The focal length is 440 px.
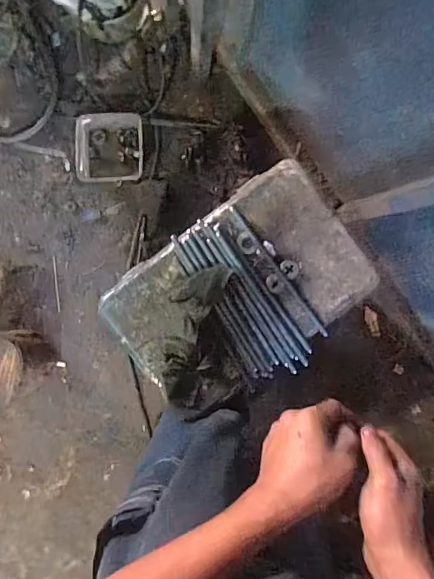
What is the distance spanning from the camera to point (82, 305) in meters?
1.234

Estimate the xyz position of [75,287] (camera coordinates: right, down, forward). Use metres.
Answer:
(-0.405, -0.006, 1.235)

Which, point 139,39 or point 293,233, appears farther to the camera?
point 139,39

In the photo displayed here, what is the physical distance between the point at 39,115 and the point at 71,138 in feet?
0.345

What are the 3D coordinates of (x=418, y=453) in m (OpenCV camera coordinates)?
(0.597, 0.486, 1.340)

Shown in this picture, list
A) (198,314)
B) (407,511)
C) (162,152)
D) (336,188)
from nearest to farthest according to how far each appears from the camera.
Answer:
1. (407,511)
2. (198,314)
3. (336,188)
4. (162,152)

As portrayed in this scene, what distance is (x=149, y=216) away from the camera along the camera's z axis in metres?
1.224

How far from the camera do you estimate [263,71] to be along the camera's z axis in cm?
101.5

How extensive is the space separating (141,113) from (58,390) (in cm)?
80.9

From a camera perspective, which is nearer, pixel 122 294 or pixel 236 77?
pixel 122 294

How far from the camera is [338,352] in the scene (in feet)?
4.300

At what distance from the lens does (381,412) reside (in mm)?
1345

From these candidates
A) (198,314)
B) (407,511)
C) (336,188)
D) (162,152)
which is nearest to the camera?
(407,511)

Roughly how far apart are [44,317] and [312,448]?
1.003m

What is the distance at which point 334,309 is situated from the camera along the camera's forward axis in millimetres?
894

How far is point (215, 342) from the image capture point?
0.859 metres

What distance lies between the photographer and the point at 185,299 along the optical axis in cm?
83.1

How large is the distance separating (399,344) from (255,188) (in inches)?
28.97

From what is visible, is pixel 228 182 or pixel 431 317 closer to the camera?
pixel 431 317

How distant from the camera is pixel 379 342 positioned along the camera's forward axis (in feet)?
4.331

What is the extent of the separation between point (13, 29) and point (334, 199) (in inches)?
35.90

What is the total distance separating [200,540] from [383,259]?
911mm

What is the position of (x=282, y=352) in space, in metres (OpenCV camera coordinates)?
(0.128, 0.123, 0.872)
